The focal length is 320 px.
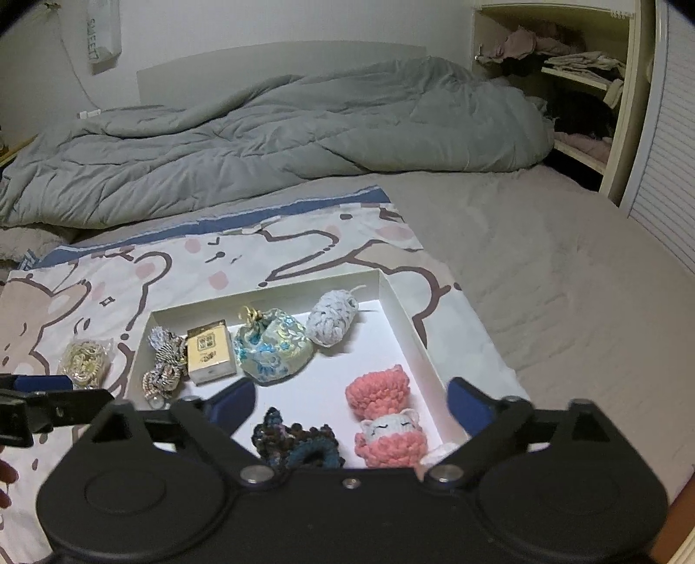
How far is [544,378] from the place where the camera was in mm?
349

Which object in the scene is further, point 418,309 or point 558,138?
point 558,138

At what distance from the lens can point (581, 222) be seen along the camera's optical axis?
0.628m

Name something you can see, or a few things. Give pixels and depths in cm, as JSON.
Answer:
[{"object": "grey yarn ball", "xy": [332, 317], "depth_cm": 36.4}, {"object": "shallow white box", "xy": [393, 299], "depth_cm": 38.8}, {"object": "rumpled grey duvet", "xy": [303, 129], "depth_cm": 75.1}, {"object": "gold box", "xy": [210, 352], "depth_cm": 34.3}, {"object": "pink crochet doll", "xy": [386, 416], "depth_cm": 26.4}, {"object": "dark crochet scrunchie", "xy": [297, 446], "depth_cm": 22.4}]

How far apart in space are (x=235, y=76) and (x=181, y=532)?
4.326 feet

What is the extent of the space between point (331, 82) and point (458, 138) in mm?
461

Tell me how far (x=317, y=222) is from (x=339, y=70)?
28.78 inches

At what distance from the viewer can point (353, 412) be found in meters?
0.317

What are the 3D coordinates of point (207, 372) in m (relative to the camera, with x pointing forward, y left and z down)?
(0.334, 0.167, 0.080)

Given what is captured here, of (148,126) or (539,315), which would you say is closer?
(539,315)

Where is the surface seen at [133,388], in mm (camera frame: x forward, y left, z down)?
(287, 245, 96)

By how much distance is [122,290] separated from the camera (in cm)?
46.2

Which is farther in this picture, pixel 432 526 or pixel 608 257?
pixel 608 257

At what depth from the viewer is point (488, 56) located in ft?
3.180

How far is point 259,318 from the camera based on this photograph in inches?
14.67

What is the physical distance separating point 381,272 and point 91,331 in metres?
0.468

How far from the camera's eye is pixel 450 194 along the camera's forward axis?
28.54 inches

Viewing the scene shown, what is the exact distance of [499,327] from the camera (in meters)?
0.421
